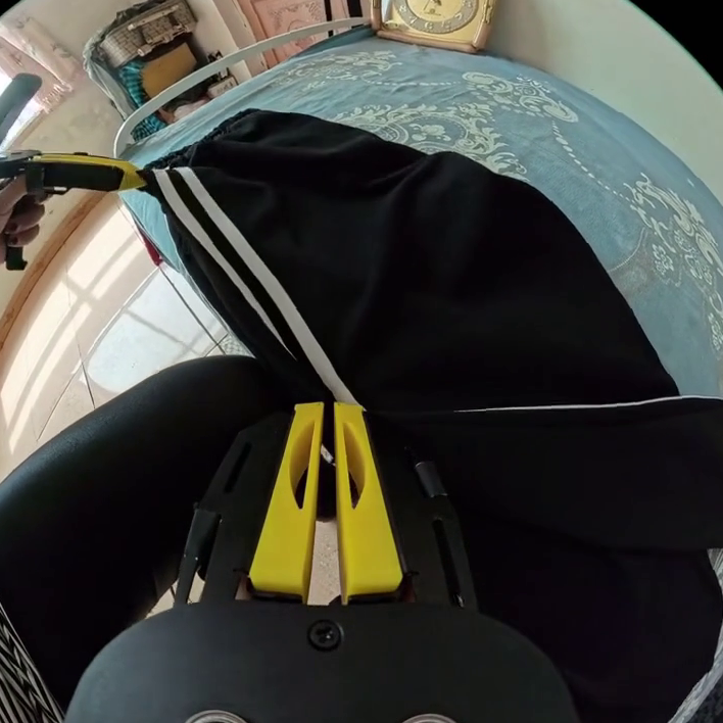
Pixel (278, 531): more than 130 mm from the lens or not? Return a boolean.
False
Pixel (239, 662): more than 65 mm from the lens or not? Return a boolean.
False
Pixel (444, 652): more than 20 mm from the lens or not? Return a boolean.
True
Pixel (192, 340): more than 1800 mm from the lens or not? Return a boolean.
False
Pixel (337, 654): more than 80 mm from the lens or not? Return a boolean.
False
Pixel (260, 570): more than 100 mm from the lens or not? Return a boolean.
False
